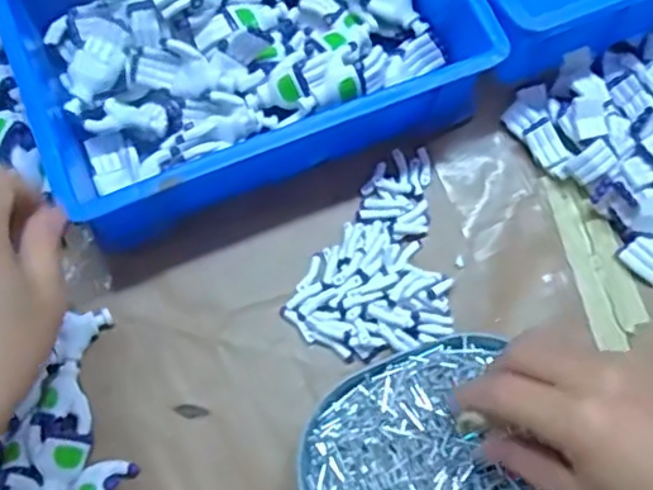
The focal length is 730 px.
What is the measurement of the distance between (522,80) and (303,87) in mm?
138

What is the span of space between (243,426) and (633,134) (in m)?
0.277

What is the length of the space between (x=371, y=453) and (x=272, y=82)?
213 mm

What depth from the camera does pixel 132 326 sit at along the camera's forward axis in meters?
0.408

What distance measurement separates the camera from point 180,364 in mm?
403

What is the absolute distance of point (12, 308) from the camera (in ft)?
0.848

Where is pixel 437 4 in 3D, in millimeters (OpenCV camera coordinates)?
(66, -146, 447)

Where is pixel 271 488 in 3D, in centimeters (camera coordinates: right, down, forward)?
(-3.0, 12.7, 38.6)

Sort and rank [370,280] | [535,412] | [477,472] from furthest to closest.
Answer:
[370,280]
[477,472]
[535,412]

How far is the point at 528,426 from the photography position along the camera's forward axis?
12.35 inches

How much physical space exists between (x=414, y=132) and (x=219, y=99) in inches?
4.67

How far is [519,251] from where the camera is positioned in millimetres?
434

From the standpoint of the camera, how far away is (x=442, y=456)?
373 mm

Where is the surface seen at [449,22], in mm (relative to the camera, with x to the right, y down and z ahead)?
(74, -135, 446)

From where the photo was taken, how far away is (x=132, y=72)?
1.396ft

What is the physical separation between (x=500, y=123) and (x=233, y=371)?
0.220 metres

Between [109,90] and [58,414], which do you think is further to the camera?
[109,90]

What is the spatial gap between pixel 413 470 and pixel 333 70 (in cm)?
21.8

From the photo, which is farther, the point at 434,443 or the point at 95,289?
the point at 95,289

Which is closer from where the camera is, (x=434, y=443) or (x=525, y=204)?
(x=434, y=443)

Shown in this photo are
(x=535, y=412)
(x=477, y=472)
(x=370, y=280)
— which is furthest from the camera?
(x=370, y=280)

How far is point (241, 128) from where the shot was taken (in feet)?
1.384

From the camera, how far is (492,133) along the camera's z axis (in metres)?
0.456
